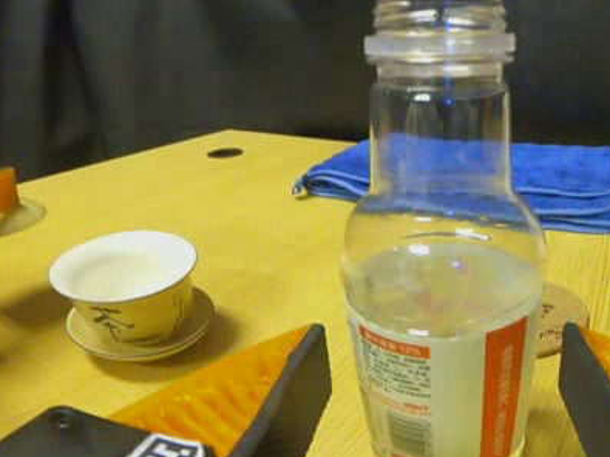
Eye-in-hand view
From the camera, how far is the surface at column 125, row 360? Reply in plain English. Roughly 0.241 m from the viewpoint.
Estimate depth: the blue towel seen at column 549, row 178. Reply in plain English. 0.392 m, roughly.
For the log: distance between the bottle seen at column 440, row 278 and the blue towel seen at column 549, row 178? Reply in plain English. 0.347 m or so.
